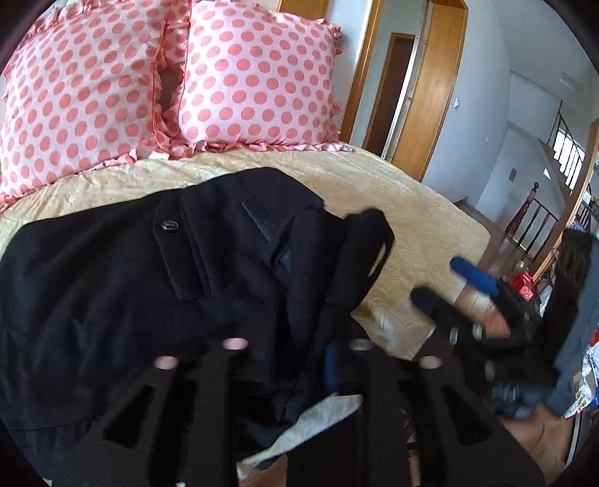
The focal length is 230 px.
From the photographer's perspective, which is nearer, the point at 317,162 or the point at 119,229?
the point at 119,229

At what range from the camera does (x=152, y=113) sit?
0.331 metres

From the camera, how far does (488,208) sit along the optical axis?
10.283 feet

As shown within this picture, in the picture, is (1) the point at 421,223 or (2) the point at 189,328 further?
(1) the point at 421,223

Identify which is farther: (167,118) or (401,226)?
(167,118)

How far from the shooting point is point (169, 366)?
0.198 ft

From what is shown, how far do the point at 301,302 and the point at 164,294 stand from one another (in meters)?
0.082

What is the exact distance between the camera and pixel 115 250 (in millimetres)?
125

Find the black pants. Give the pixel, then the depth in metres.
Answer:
[150,285], 0.117 metres

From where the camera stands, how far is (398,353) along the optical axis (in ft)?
0.482

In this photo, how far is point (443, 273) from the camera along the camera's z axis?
0.239 meters

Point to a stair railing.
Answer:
(535, 221)

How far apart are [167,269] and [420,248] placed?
0.279 m

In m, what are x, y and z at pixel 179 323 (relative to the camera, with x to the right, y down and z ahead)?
(-0.067, 0.044, 0.111)

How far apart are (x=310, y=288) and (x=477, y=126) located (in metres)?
2.621

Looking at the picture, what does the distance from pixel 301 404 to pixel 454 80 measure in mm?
1853

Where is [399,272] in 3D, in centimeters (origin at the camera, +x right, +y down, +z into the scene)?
(10.5, 2.9, 22.3)

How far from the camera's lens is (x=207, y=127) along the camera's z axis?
1.271ft

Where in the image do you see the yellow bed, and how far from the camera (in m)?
[374, 195], 0.375 m

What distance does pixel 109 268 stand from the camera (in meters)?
0.114
